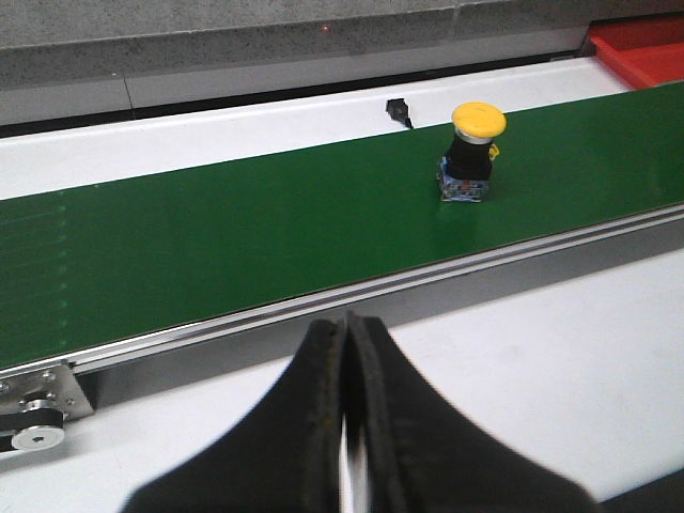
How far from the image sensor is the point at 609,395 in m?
0.382

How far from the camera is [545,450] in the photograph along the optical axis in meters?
0.355

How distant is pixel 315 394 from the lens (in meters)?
0.084

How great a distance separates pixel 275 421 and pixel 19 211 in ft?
1.264

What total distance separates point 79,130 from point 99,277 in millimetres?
276

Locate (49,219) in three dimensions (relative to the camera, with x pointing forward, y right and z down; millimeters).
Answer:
(381, -211, -9)

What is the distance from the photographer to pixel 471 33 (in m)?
0.636

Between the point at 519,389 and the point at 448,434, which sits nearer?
the point at 448,434

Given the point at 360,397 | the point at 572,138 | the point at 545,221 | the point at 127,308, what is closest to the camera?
the point at 360,397

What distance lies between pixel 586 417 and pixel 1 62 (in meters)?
0.578

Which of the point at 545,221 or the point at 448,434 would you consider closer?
the point at 448,434

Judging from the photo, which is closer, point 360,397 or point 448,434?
point 448,434

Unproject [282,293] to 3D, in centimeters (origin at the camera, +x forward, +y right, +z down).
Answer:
(34.7, -4.0, 4.0)

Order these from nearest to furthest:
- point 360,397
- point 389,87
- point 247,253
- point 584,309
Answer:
point 360,397 → point 247,253 → point 584,309 → point 389,87

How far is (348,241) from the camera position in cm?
38.2

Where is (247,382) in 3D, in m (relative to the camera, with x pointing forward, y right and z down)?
(0.378, -0.069, 0.107)

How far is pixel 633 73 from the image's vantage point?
0.659 m

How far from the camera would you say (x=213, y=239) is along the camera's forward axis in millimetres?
376

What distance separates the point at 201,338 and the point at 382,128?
34.3cm

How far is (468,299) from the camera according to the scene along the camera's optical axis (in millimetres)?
437

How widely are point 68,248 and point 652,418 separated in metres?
0.424

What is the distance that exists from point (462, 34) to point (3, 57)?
485 millimetres

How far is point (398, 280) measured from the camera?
1.206 ft
